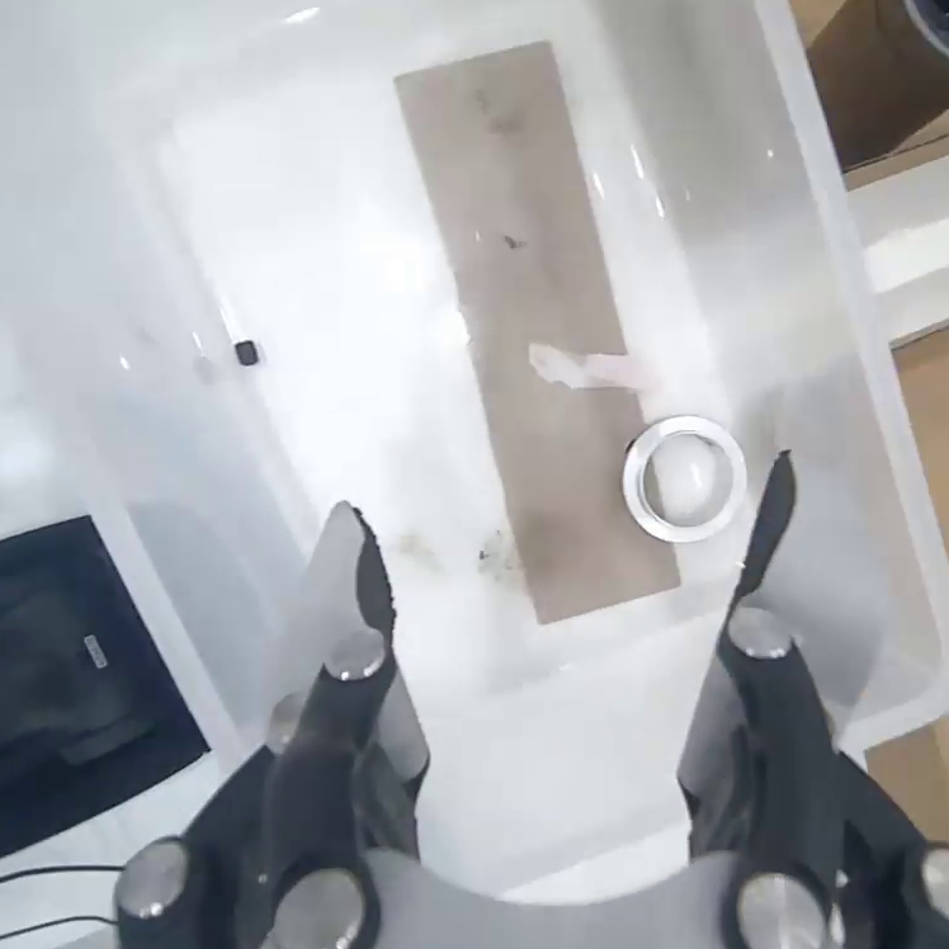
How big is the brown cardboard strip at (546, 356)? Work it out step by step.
Real span: about 21.5 cm
Opposite edges: (473, 58), (608, 607)
Span in pixels = sqrt((608 - 473)^2 + (607 - 58)^2) = 565 px
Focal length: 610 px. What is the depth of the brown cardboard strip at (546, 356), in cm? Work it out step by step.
Distance from the camera = focal length * real span / span in pixels = 610 * 21.5 / 565 = 23.2 cm
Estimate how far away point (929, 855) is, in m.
0.070
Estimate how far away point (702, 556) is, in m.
0.252
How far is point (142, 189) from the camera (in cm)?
21.2
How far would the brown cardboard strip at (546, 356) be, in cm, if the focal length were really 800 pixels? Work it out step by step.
Distance from the camera = focal length * real span / span in pixels = 800 * 21.5 / 565 = 30.4 cm
